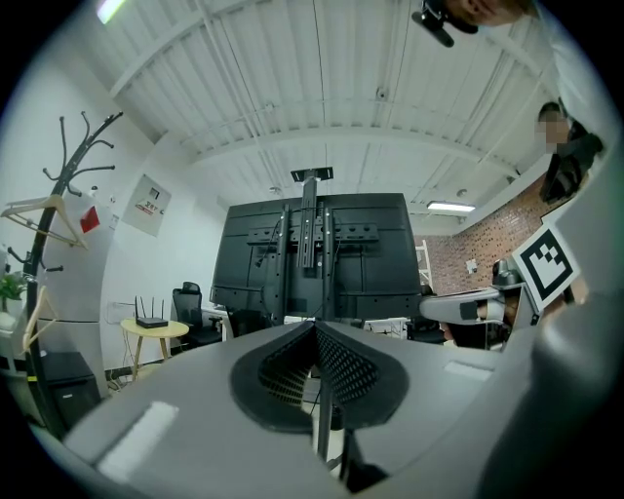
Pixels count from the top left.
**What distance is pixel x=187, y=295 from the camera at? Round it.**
About 1.7 metres

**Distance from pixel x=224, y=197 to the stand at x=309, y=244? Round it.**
About 2.9 metres

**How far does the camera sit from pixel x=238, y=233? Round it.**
About 0.9 metres

